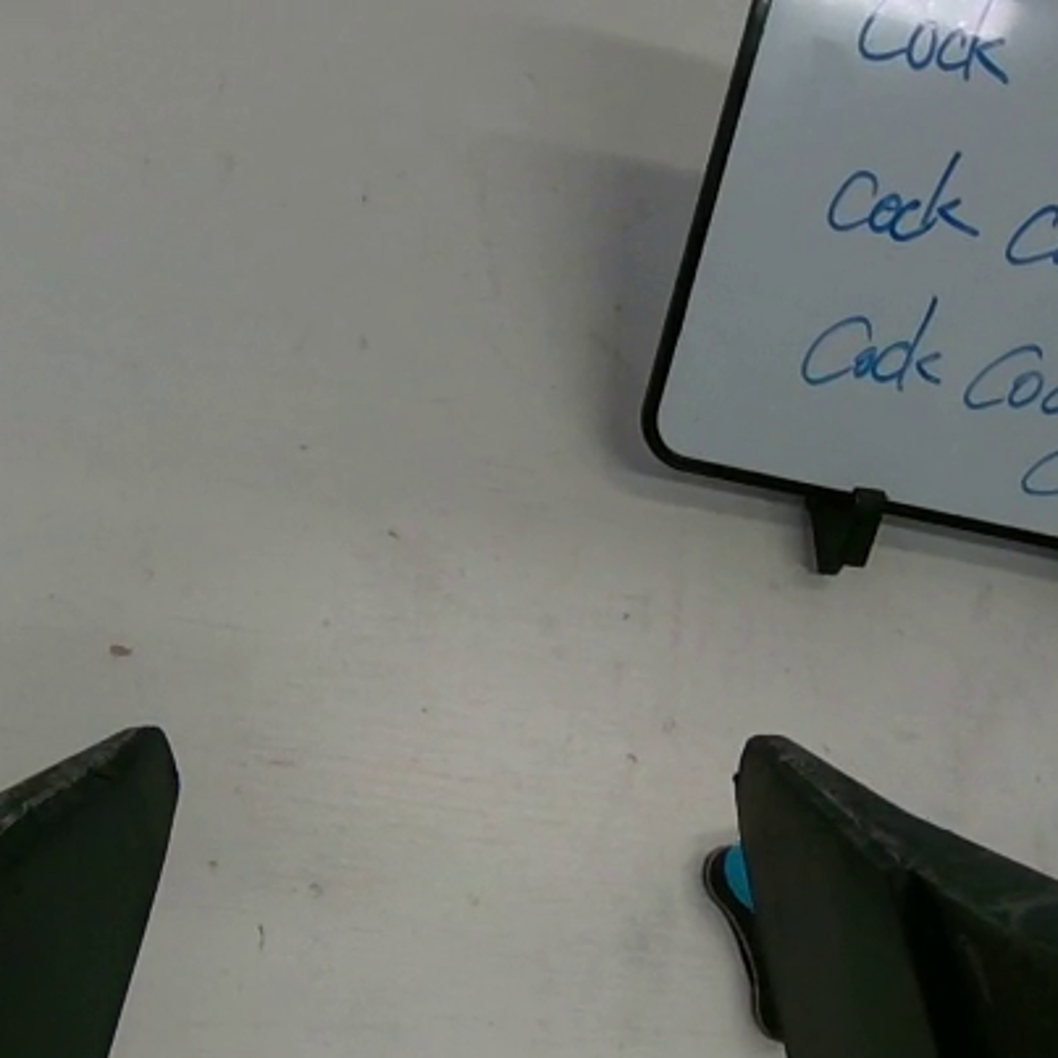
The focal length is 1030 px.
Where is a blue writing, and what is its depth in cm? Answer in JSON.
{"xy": [893, 216], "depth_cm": 37.2}
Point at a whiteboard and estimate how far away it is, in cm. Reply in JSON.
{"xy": [1017, 263], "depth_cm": 38.3}
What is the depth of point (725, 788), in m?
0.392
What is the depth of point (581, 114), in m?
0.467
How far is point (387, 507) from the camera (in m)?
0.392
